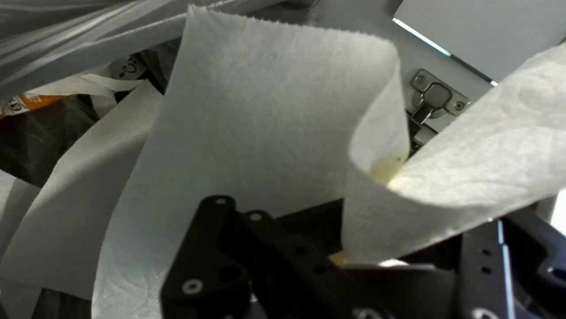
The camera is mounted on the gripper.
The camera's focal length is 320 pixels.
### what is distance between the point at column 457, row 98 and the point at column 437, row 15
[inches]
About 3 inches.

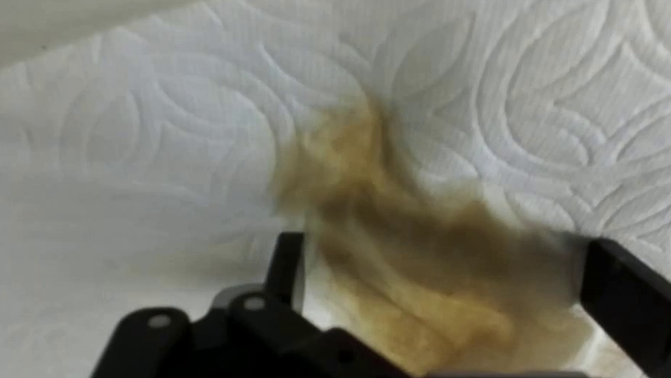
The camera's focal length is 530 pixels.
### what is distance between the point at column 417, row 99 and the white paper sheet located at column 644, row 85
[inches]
About 2 inches.

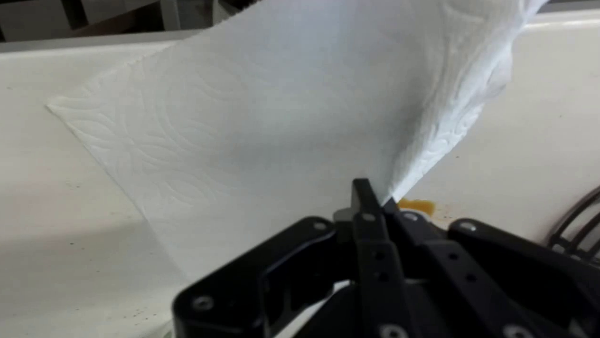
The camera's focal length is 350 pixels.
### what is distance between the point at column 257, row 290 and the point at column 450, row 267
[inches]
About 2 inches.

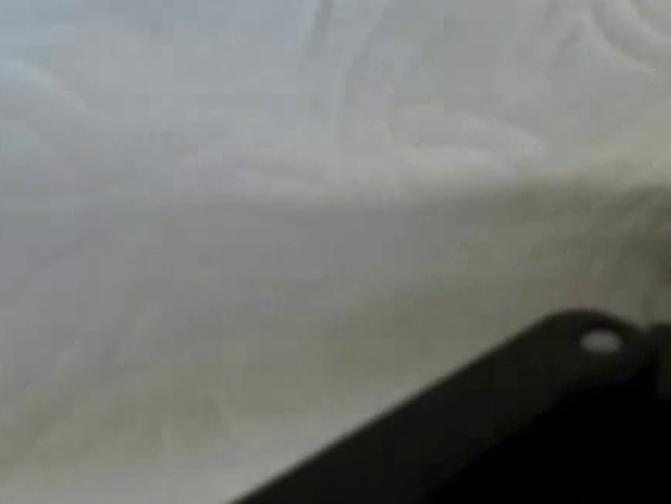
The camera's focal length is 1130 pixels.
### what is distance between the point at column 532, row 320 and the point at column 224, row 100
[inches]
About 2 inches.

